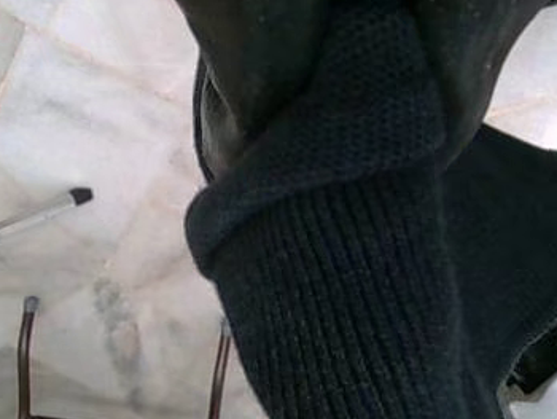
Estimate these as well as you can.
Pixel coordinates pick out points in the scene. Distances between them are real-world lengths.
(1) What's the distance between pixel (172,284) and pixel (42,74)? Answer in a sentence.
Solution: The actual distance between pixel (172,284) and pixel (42,74) is close to 43.2 centimeters.
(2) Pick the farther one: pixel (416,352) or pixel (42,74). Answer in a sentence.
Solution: Seen from the camera, of pixel (416,352) and pixel (42,74) the further one is pixel (42,74).
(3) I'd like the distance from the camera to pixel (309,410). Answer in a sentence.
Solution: By my estimate, pixel (309,410) is 6.3 centimeters from the camera.
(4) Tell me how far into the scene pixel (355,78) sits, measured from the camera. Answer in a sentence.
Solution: Pixel (355,78) sits 6.2 centimeters from the camera.
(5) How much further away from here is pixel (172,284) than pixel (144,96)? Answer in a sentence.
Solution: With pixel (144,96) set to zero depth, pixel (172,284) sits at 20.0 centimeters.
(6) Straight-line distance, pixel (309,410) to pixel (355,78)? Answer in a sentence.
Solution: The Euclidean distance from pixel (309,410) to pixel (355,78) measures 3.3 centimeters.
